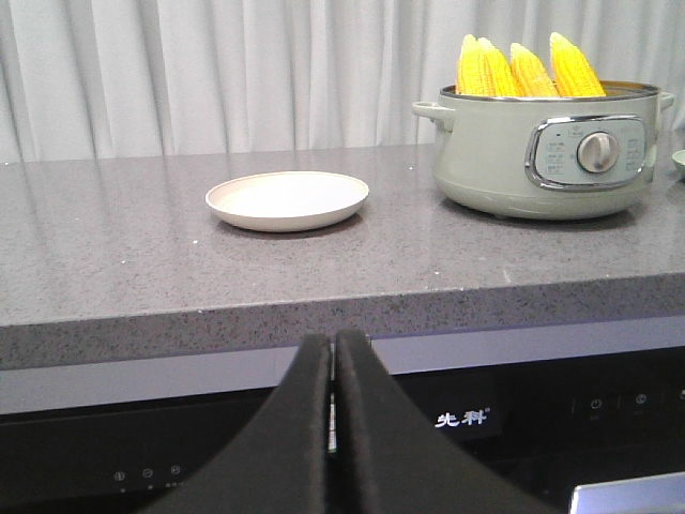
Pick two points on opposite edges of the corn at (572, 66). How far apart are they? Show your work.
True size ~ 4.0 cm
Opposite edges: (556, 75), (586, 60)
Size in the image = sqrt((586 - 556)**2 + (75 - 60)**2) = 34 px
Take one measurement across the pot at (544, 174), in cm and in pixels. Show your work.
True size ~ 12.5 cm
Opposite edges: (543, 97), (546, 218)
Size in the image = sqrt((546 - 543)**2 + (218 - 97)**2) = 121 px
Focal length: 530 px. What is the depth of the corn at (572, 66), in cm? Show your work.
Depth = focal length * true size / size in the image = 530 * 4.0 / 34 = 62.4 cm
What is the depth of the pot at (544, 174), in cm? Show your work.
Depth = focal length * true size / size in the image = 530 * 12.5 / 121 = 54.8 cm
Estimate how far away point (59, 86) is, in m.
0.968
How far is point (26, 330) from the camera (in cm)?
42.1
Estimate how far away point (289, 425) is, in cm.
8.0
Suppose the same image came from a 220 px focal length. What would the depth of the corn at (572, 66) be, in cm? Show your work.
Depth = focal length * true size / size in the image = 220 * 4.0 / 34 = 25.9 cm
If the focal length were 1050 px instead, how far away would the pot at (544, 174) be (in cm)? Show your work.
Depth = focal length * true size / size in the image = 1050 * 12.5 / 121 = 108.5 cm
